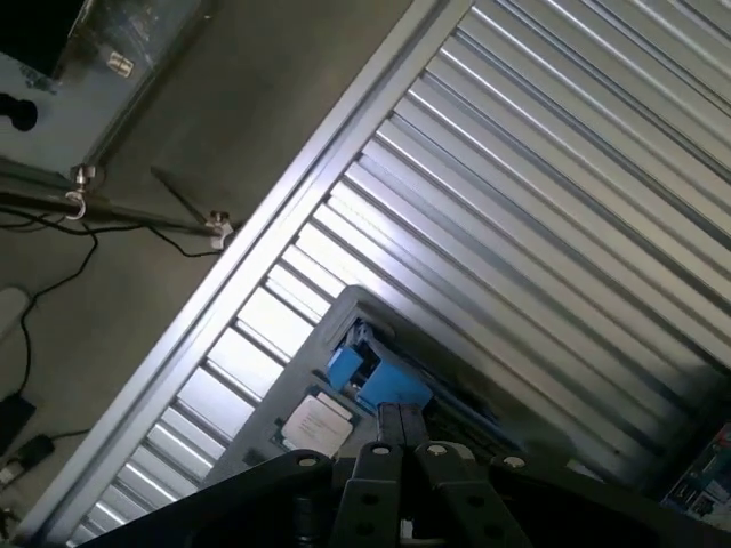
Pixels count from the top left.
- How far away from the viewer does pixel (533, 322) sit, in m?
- ~0.343 m
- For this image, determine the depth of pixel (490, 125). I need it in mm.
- ~342 mm
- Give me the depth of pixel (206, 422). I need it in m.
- ~0.350 m
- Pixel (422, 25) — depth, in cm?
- ~34.2 cm
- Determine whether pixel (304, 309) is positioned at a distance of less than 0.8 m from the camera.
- Yes
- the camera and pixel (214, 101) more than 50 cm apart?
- Yes
